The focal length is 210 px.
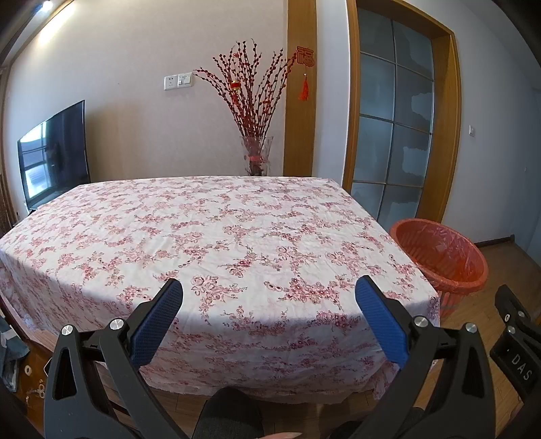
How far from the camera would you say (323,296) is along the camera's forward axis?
9.42 inches

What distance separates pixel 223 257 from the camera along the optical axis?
30.5 centimetres

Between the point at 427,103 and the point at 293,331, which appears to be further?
the point at 427,103

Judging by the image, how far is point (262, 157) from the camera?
2.626 feet

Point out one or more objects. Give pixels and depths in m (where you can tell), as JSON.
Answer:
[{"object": "floral-cloth table", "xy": [209, 236], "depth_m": 0.354}, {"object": "TV", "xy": [53, 151]}]

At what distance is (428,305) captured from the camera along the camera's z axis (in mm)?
217

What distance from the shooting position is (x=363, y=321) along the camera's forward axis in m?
0.213

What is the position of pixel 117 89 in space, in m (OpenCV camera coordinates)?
(-0.942, -0.804, 0.834)

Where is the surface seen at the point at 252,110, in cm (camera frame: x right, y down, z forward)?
(-6.5, -39.7, 68.7)

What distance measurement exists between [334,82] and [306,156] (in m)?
0.467

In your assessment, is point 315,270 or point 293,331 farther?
point 315,270

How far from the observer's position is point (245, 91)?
0.645 metres

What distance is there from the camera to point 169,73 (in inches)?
33.47

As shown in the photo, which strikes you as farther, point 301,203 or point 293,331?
point 301,203

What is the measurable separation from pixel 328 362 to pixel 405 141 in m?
1.715

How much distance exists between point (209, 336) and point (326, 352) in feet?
0.540

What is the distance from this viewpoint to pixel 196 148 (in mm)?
1068

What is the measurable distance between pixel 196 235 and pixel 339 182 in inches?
40.20
